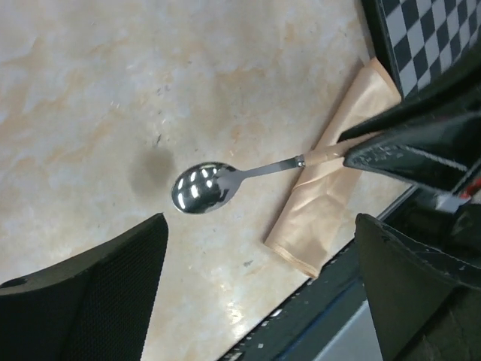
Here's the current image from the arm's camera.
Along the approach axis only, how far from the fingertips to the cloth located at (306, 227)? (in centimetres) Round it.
11
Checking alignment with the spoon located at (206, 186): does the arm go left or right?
left
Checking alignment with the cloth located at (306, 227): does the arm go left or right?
right
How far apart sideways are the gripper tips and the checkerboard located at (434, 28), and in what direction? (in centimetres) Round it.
right by 24
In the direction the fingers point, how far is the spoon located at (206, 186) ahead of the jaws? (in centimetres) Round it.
6
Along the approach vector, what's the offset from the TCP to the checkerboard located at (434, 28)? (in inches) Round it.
15
